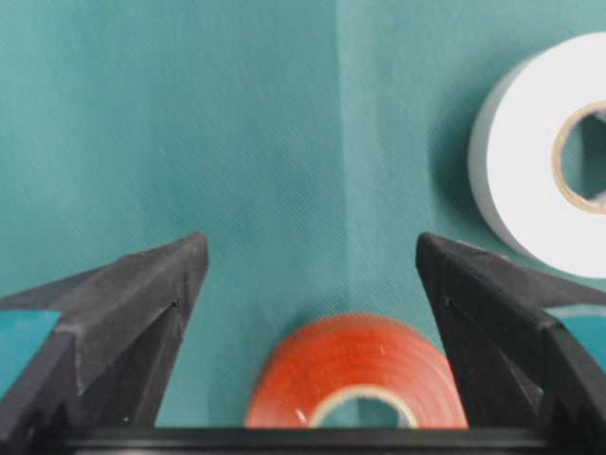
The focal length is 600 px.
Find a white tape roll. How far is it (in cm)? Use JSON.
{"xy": [528, 114], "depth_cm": 18.1}
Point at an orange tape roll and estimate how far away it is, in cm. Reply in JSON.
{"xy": [339, 359], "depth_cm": 18.5}
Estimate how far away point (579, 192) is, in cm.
20.3
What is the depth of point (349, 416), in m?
0.206
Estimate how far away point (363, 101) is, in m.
0.196
